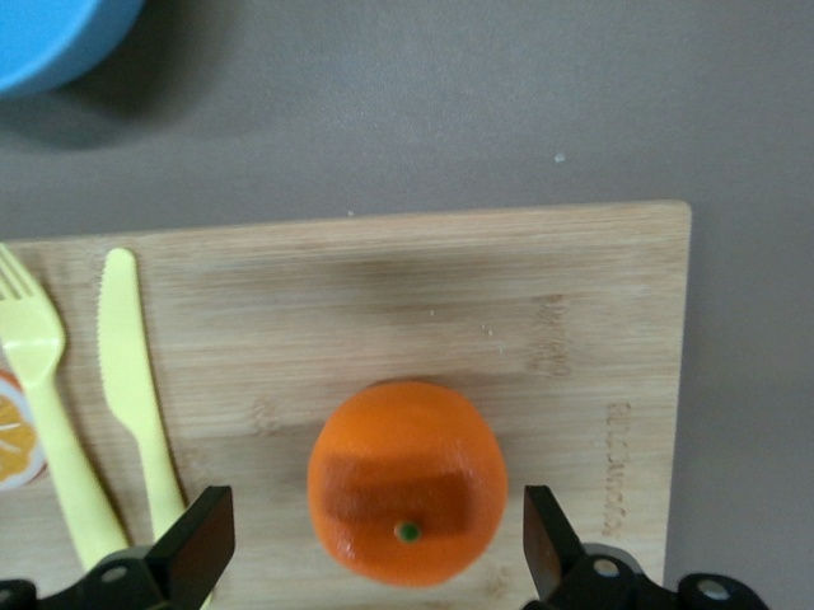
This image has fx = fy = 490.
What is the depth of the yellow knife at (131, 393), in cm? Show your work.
Physical size ≈ 2.2 cm
Edge pixels: (106, 399), (156, 389)
Size in pixels = √((156 - 106)² + (399 - 389)²) = 51 px
Distance = focal length · physical size / size in pixels = 490 · 2.2 / 51 = 21.1 cm
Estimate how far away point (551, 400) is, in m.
0.211
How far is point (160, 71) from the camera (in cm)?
19.1
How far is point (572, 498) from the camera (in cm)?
22.3
